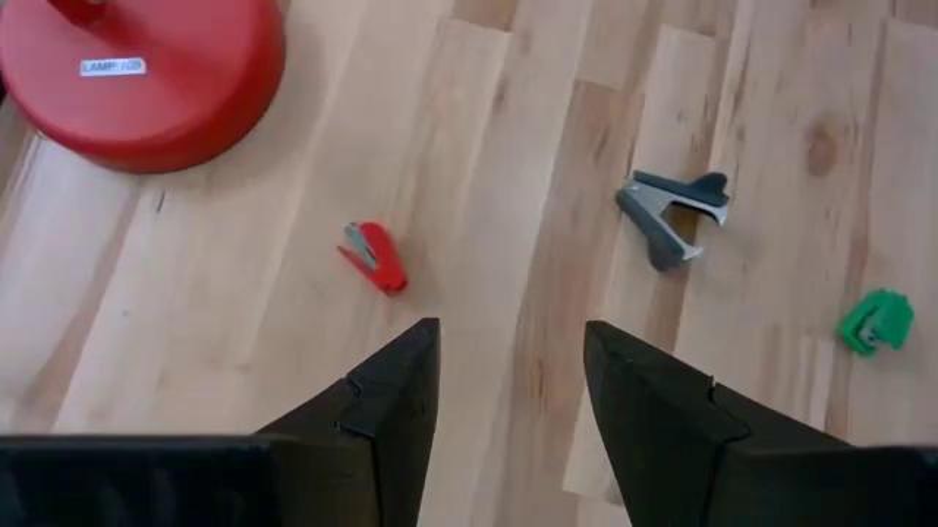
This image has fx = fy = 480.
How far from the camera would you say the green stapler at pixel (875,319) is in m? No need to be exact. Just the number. 0.25
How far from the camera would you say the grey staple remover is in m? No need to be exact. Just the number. 0.26
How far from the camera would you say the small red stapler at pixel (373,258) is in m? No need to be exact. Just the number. 0.25
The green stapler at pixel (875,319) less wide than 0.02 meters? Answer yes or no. No.
